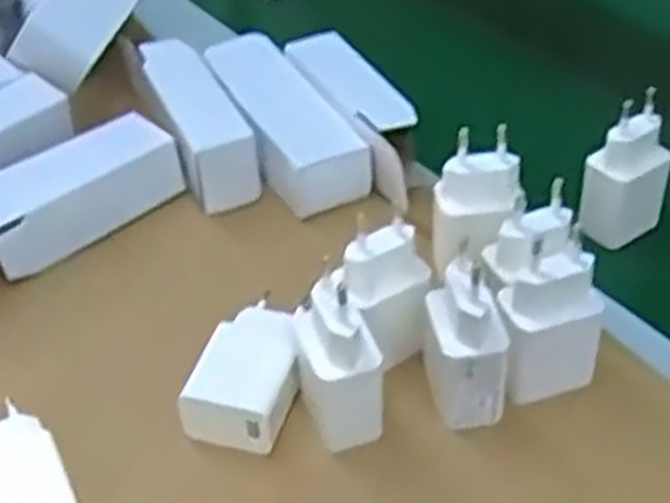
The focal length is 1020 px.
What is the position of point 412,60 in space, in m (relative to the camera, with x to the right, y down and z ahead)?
(0.062, -0.151, 0.808)

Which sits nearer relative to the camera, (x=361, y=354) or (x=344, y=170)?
(x=361, y=354)

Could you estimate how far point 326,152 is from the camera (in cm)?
52.3

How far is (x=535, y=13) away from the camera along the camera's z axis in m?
0.82

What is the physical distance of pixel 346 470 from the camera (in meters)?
0.42

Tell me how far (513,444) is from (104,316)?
0.713ft

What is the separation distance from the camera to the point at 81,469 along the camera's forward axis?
472 mm

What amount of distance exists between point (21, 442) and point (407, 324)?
0.17 m

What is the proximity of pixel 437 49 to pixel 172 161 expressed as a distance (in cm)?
34.2

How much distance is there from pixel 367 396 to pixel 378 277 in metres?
0.05

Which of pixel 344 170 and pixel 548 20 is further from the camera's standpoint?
pixel 548 20

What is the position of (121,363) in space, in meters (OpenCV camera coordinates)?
(-0.107, 0.056, 0.515)

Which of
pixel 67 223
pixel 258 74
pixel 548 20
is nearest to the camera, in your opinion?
pixel 67 223

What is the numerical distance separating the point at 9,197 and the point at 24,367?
8.5 cm

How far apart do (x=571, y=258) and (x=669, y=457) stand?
0.277ft

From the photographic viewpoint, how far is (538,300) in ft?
1.35

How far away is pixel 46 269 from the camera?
1.680ft

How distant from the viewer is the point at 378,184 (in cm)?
52.6

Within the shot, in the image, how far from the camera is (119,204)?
0.53 meters

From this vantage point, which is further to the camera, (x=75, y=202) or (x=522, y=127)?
(x=522, y=127)

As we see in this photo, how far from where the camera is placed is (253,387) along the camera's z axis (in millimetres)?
417

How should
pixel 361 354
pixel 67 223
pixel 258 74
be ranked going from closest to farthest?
1. pixel 361 354
2. pixel 67 223
3. pixel 258 74

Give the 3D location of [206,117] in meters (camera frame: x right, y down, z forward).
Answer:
(-0.067, -0.070, 0.532)
